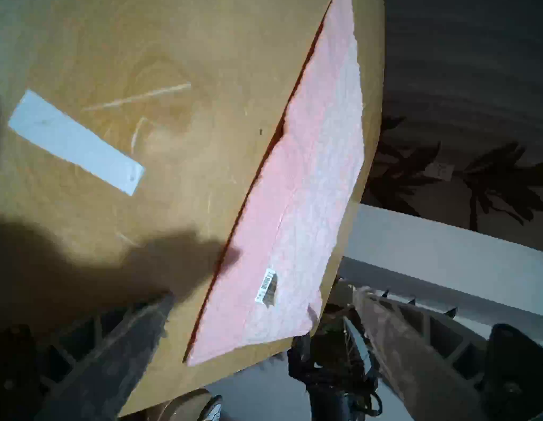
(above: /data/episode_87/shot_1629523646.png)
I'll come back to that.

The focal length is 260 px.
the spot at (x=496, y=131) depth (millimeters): 1106
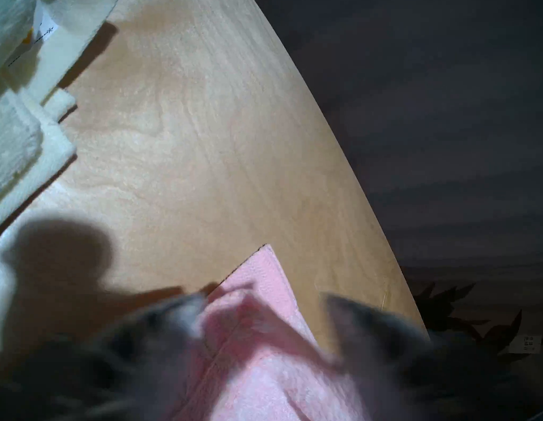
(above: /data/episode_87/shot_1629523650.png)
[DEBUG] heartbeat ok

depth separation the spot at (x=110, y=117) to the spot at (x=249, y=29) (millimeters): 84
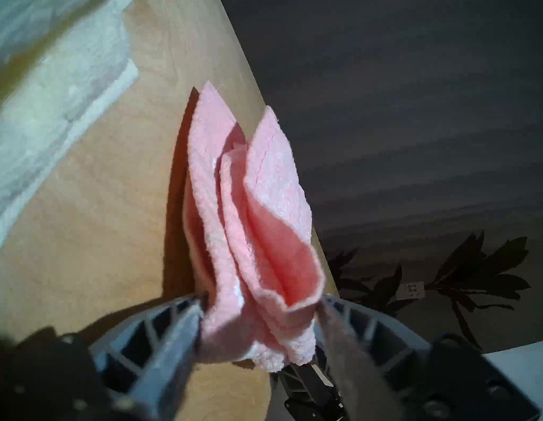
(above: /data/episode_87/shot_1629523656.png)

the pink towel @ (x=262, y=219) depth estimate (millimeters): 124
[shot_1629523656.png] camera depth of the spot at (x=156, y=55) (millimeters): 139
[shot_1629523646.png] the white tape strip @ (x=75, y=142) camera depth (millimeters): 66
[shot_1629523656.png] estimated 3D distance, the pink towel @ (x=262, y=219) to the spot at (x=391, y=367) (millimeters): 80
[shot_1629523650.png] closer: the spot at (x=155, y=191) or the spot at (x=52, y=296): spot at (x=52, y=296)
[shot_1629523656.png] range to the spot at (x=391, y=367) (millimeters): 66
